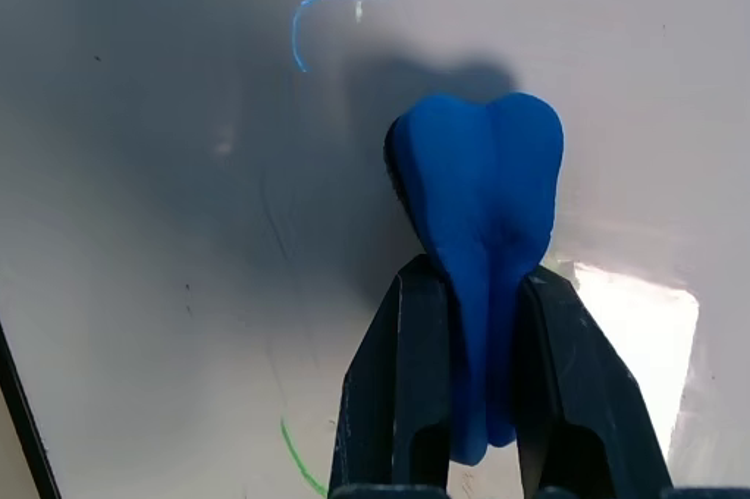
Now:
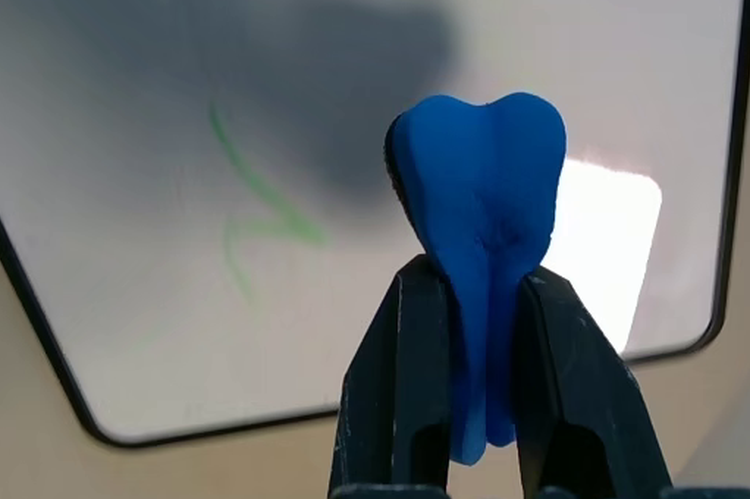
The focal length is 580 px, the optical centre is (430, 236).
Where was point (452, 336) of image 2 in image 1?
on the gripper
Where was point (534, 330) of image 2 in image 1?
on the gripper
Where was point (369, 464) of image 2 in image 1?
on the gripper
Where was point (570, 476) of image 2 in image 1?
on the gripper
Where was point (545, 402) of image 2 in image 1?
on the gripper
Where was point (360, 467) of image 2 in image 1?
on the gripper
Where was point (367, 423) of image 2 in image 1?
on the gripper
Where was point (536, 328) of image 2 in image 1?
on the gripper
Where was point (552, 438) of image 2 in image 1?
on the gripper
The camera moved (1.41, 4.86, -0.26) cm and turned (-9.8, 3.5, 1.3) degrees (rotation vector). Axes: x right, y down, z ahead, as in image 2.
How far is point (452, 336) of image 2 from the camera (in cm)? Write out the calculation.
Same point in image 1: it moves with the camera, so can't triangulate
Depth by eye ≈ 10.7 cm
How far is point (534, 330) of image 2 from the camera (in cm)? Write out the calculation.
Same point in image 1: it moves with the camera, so can't triangulate
Depth by eye ≈ 9.5 cm
